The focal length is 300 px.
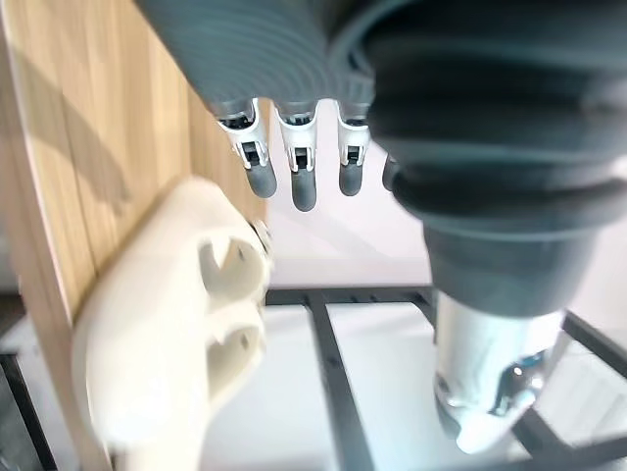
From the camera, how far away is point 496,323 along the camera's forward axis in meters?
0.065

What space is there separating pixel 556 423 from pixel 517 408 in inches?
11.96

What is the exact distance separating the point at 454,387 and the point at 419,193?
0.177ft

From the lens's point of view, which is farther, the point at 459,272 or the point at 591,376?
the point at 591,376

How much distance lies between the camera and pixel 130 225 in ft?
0.565

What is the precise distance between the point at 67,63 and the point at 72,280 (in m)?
0.084

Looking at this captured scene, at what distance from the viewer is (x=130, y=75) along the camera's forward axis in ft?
0.521

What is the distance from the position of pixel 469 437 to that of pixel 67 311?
0.157 m

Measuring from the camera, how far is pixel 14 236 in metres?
0.109

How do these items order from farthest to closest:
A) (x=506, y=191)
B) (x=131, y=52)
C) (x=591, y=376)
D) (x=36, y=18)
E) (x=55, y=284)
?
(x=591, y=376) > (x=131, y=52) > (x=55, y=284) > (x=36, y=18) > (x=506, y=191)

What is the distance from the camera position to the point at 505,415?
0.254 ft

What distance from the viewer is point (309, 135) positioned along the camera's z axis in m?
0.129

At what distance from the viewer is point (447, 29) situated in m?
0.042

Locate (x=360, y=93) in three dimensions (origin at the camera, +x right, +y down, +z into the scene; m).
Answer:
(0.009, -0.035, 0.070)

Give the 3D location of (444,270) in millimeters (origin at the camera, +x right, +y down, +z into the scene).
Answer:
(27, 6, 66)

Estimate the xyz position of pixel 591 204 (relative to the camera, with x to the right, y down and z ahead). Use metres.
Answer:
(0.044, -0.006, 0.049)

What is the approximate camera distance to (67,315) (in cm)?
12.5

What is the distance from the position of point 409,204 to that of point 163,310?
0.142 m

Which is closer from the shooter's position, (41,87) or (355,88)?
(355,88)

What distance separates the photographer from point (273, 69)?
65mm

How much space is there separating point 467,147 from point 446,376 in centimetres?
6.0

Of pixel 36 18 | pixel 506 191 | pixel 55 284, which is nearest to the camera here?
pixel 506 191

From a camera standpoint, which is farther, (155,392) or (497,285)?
(155,392)
